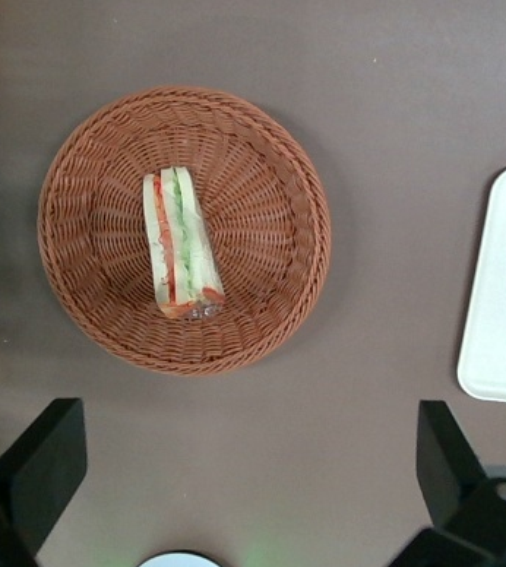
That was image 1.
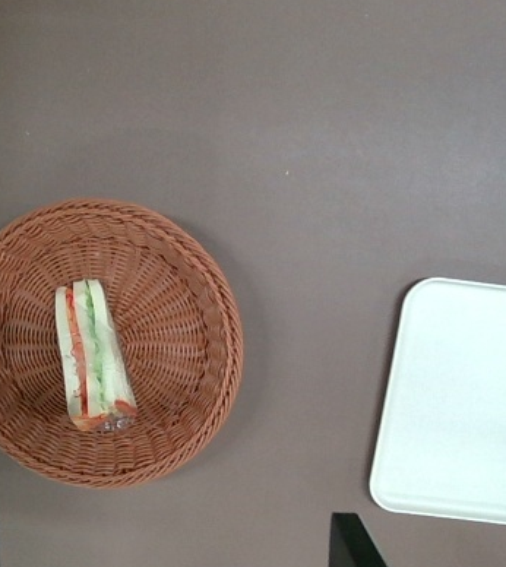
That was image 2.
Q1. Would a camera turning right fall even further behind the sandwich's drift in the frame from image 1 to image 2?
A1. yes

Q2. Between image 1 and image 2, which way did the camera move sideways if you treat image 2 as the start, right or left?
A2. left

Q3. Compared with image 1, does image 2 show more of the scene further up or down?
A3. up

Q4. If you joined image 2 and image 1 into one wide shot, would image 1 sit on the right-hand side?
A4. no

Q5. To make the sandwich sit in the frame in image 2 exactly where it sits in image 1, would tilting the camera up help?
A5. no

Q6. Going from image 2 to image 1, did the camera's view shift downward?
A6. yes

